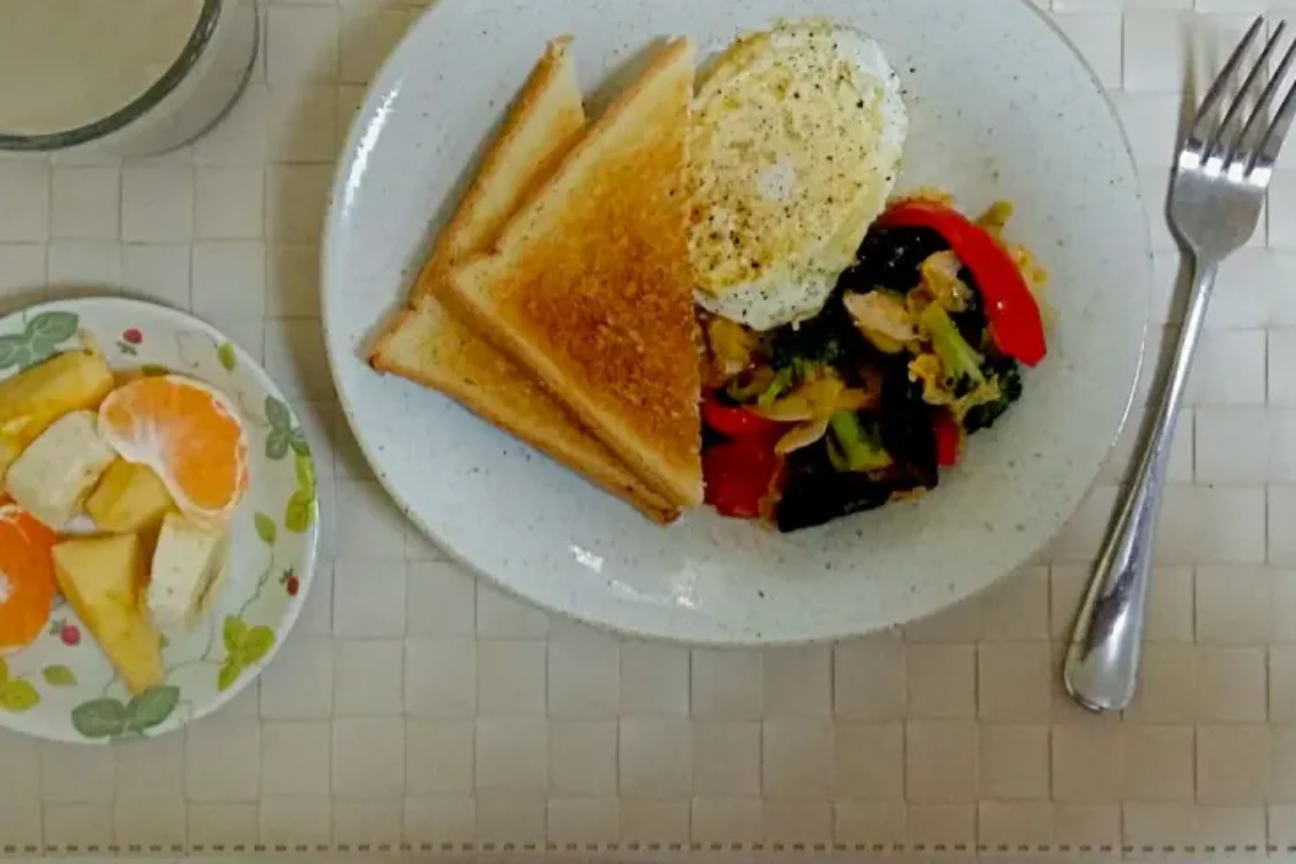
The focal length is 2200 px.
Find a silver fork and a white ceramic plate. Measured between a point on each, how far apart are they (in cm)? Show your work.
Silver fork: pixel (1206, 235), depth ≈ 60.2 cm
White ceramic plate: pixel (953, 140), depth ≈ 59.3 cm
Gap in the image plane ≈ 7.5 cm
Depth gap = 60.2 - 59.3 = 0.9 cm
Distance = √(gap in the image plane² + depth gap²) = √(7.5² + 0.9²) = 7.6 cm
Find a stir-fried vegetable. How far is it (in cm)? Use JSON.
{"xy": [872, 373], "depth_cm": 58.4}
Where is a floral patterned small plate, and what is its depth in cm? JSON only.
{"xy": [66, 647], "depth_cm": 59.4}
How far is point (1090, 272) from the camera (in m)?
0.587
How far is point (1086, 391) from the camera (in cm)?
58.6
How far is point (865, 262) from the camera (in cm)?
58.3
